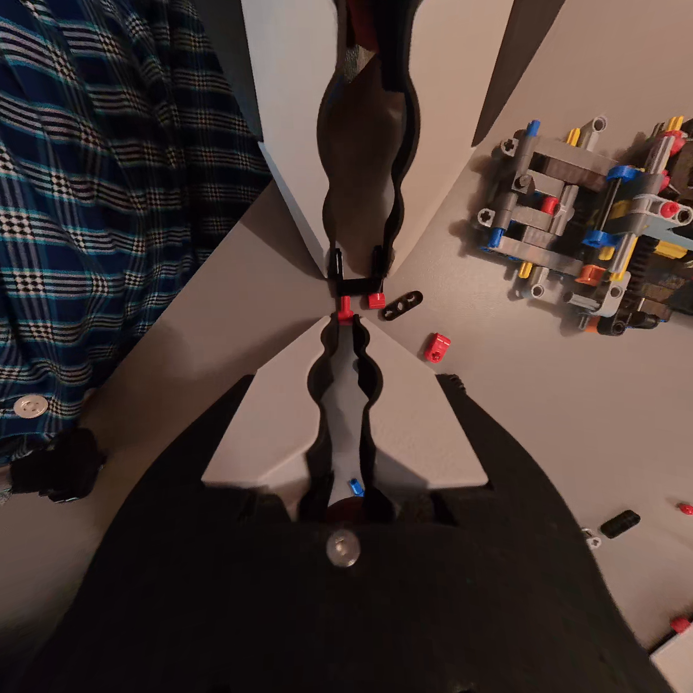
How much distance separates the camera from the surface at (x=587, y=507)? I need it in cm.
Close to 18.1 cm.

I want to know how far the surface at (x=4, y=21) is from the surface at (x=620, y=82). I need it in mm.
I get 250 mm.

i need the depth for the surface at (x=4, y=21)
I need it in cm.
Around 8.9 cm.

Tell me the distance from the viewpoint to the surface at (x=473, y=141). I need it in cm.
Around 9.6 cm.

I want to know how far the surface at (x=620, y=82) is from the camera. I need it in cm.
Close to 14.4 cm.

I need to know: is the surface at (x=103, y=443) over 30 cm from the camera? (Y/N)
N.

